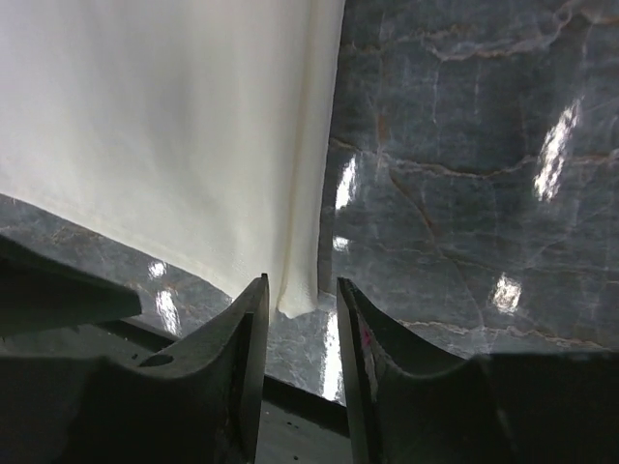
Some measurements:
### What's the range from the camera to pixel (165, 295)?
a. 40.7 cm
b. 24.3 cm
b. 24.3 cm

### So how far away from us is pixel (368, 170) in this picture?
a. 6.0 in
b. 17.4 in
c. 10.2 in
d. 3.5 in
a. 6.0 in

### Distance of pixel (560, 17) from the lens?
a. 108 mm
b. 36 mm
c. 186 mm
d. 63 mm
a. 108 mm

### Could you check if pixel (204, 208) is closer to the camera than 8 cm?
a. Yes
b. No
b. No

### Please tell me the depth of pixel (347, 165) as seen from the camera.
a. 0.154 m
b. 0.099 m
a. 0.154 m

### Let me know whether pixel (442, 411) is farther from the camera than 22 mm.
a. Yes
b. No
a. Yes

